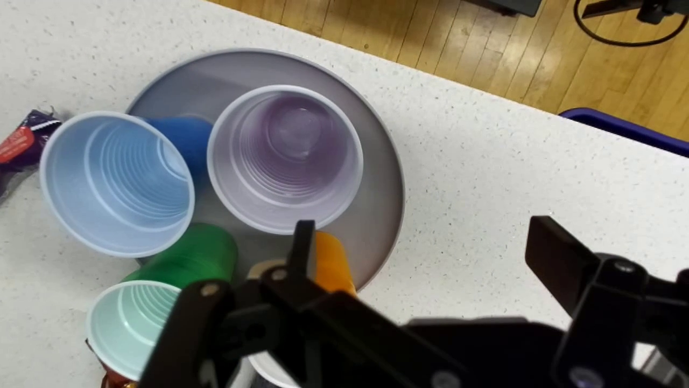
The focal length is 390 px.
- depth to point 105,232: 0.261 meters
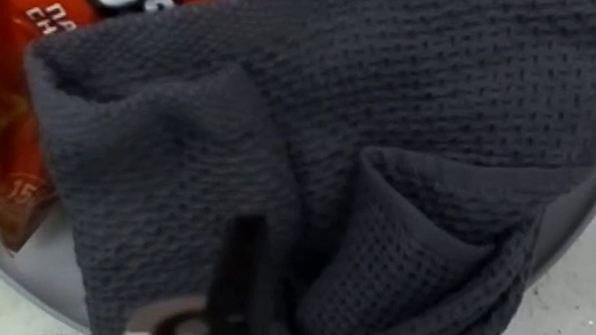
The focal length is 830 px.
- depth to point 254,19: 0.235 meters
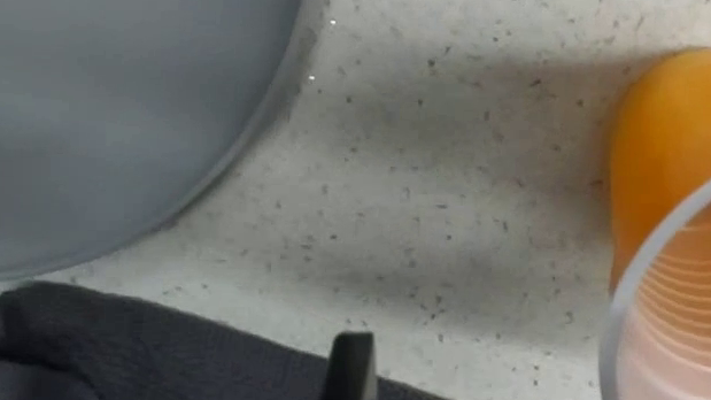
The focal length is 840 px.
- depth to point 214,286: 0.298 meters
